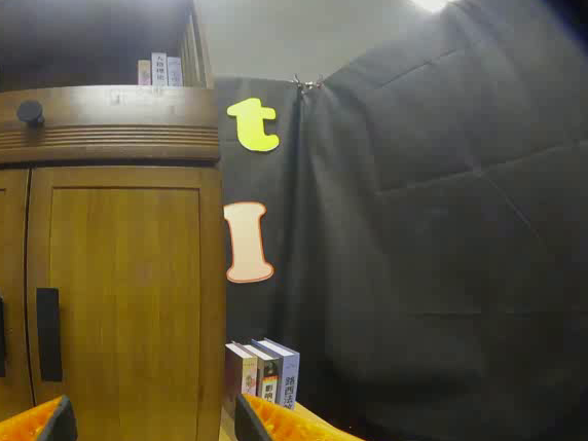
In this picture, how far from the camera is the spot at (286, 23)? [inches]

59.5 inches

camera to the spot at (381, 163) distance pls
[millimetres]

992 millimetres

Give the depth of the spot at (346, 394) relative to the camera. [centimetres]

86.4 centimetres

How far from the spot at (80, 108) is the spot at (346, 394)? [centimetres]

102.6 centimetres

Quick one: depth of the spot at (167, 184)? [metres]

0.431 metres

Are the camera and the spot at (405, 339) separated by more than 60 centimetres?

Yes

